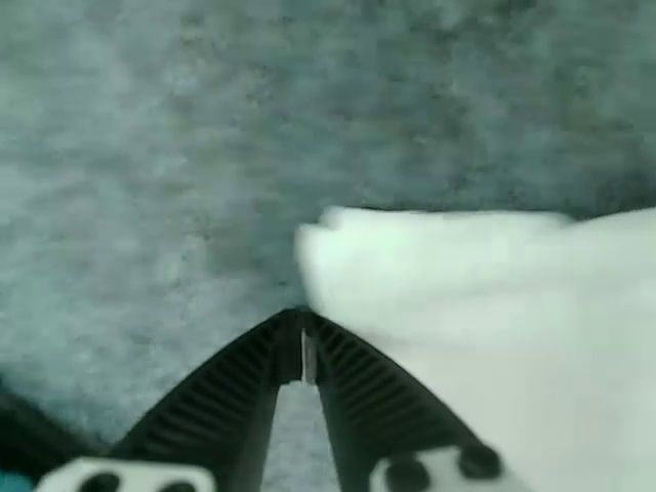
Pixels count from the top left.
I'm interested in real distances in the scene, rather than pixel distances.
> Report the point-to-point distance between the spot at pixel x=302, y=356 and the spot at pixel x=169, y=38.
The 3D distance between the spot at pixel x=302, y=356 and the spot at pixel x=169, y=38 comes to 0.080 metres.
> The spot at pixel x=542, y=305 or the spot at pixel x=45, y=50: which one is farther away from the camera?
Comparing the spot at pixel x=45, y=50 and the spot at pixel x=542, y=305, the more distant object is the spot at pixel x=542, y=305.
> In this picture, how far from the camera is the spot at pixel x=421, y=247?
The spot at pixel x=421, y=247 lies at roughly 0.111 metres from the camera.
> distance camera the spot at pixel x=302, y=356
Measured from the camera, the spot at pixel x=302, y=356 is 0.121 metres away.
